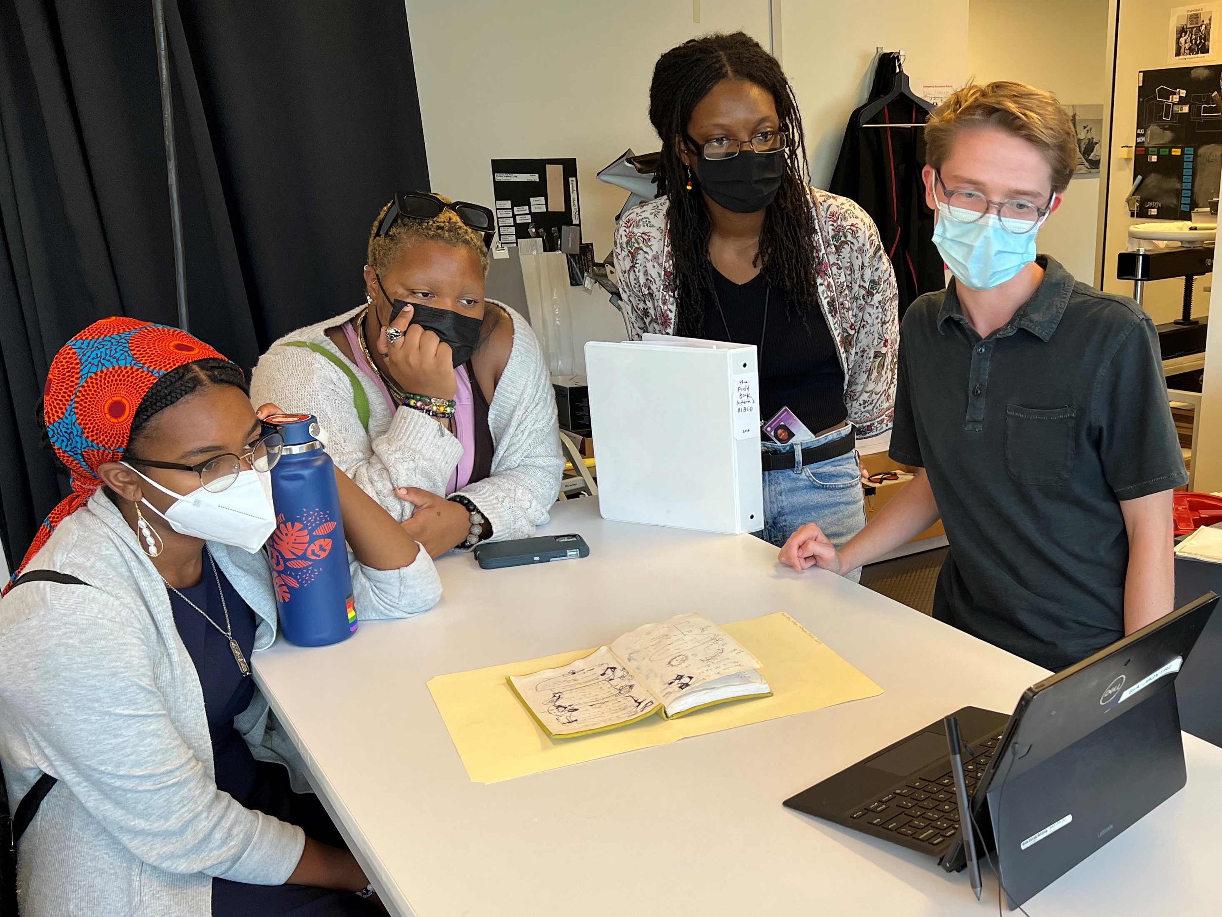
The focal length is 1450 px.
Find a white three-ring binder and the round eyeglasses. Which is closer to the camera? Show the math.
White three-ring binder: at (676, 432), depth ≈ 202.8 cm
Round eyeglasses: at (226, 463), depth ≈ 161.6 cm
Comparison: 161.6 < 202.8
Closer to the camera: round eyeglasses
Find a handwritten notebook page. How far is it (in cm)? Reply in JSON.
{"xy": [584, 695], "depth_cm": 156.0}
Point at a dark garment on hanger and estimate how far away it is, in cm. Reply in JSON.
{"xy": [894, 187], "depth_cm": 403.2}
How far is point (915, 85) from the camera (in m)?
4.198
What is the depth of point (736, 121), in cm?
213.5
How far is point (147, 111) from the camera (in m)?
2.688
